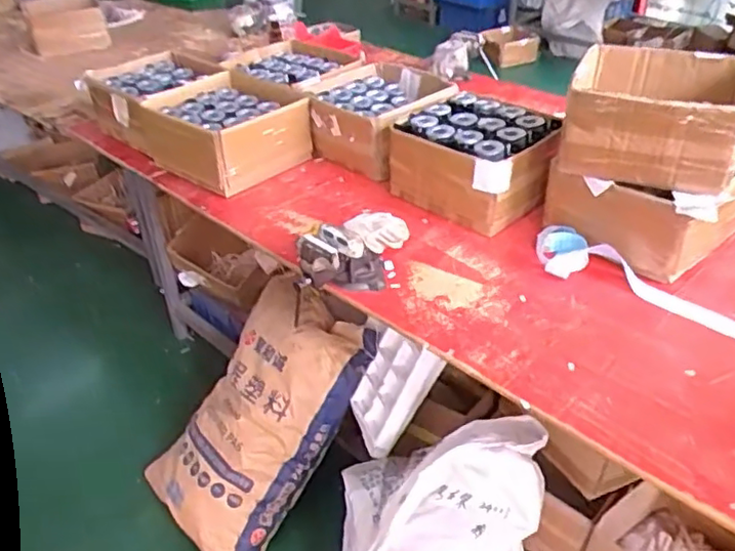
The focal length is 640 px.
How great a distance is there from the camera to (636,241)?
125.7 cm

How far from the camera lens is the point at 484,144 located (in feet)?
4.549

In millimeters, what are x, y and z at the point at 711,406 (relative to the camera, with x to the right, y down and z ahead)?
(538, 204, 1007)

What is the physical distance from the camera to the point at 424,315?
3.970ft

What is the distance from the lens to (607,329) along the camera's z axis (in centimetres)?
116.8

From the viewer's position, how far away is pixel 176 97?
65.31 inches

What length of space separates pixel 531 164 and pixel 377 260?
0.420 m

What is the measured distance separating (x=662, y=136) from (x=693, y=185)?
0.380 ft

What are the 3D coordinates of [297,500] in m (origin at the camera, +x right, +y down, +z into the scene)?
(-0.174, 0.561, 1.608)

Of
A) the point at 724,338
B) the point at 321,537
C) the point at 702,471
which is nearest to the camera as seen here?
the point at 702,471

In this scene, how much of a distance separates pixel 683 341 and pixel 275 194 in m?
0.957

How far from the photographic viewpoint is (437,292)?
1.275 meters

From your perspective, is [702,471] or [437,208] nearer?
[702,471]

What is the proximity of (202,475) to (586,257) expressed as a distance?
3.334ft

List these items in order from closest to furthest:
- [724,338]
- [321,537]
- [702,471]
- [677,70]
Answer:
1. [702,471]
2. [724,338]
3. [677,70]
4. [321,537]

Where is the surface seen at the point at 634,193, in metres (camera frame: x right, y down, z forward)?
(0.516, -0.160, 1.248)

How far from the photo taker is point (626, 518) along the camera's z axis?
132.6 cm

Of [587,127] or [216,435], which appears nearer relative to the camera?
[587,127]

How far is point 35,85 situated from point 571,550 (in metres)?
2.271

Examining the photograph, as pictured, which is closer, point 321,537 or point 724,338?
point 724,338

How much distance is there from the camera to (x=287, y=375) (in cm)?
154.8

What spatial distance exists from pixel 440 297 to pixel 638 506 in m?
0.599

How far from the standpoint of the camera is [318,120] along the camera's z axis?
1662 millimetres
